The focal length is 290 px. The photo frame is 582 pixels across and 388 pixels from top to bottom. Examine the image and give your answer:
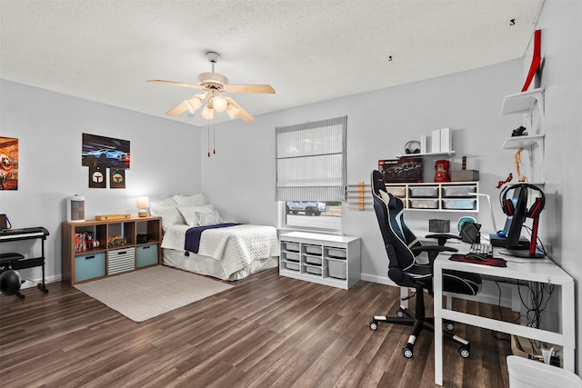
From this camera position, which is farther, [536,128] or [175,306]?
[175,306]

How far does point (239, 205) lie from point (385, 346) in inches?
147

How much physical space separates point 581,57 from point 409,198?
224 centimetres

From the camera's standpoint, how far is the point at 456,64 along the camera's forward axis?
3229 millimetres

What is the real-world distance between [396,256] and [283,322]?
1.25m

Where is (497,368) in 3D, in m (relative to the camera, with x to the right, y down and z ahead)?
(1.45, 1.22, 2.05)

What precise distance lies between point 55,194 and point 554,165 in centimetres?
546

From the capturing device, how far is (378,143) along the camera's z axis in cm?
397

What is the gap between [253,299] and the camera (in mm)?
3387

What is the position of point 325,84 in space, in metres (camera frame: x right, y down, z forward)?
(0.44, -1.42, 3.81)

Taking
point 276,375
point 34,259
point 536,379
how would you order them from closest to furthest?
point 536,379 < point 276,375 < point 34,259

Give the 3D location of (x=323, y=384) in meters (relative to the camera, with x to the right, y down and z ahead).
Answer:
(0.21, 1.24, 1.90)

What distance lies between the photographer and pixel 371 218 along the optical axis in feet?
13.2

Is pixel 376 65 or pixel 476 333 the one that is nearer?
pixel 476 333

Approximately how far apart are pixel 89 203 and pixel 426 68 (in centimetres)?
498

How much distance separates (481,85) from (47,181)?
5.61m

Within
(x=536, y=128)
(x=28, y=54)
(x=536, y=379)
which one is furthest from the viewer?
(x=28, y=54)

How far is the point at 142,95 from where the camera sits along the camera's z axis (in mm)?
4215

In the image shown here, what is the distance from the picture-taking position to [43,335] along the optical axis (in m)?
2.55

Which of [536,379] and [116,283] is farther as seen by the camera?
[116,283]

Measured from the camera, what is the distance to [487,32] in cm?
260

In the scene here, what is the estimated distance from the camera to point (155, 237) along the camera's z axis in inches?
197

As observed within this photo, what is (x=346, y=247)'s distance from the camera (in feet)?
12.3
